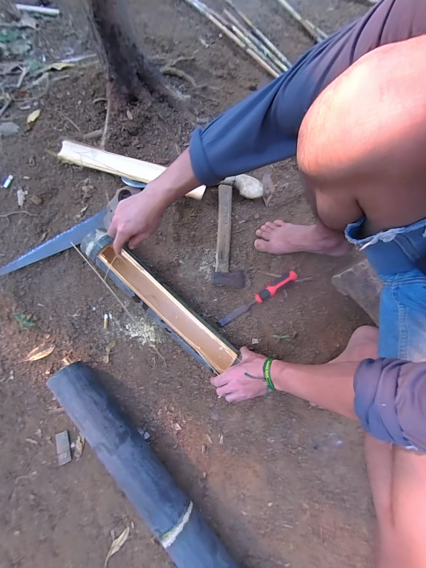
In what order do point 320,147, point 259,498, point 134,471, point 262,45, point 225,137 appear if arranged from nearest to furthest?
point 320,147 → point 225,137 → point 134,471 → point 259,498 → point 262,45

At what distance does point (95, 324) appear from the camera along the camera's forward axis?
60.0 centimetres

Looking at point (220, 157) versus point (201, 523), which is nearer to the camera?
point (220, 157)

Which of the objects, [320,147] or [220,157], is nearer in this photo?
[320,147]

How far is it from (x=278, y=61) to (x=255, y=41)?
107 mm

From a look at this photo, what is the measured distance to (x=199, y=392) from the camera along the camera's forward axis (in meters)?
0.576

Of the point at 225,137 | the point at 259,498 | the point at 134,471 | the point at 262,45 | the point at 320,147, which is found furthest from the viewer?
the point at 262,45

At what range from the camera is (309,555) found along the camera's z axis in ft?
1.673

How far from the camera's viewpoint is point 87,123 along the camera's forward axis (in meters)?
0.655

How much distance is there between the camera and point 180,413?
0.564 meters

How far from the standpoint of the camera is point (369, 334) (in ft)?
1.773

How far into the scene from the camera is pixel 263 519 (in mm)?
522

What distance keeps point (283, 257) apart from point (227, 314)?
0.223m

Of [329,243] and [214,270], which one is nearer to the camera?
[329,243]

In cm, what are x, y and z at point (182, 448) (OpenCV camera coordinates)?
(-7.3, 38.6, 54.7)

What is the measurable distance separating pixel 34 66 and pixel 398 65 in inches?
43.90

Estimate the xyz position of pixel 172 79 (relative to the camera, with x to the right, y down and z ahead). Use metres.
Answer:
(-0.119, -0.593, 0.678)

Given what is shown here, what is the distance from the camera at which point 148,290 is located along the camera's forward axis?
1.995 ft

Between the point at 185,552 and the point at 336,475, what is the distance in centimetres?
36.0

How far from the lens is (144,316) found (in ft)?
1.978

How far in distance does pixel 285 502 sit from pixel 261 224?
2.219ft

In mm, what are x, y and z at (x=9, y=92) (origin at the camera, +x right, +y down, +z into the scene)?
(-654, -616, 751)

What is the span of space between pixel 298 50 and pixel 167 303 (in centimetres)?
106.5
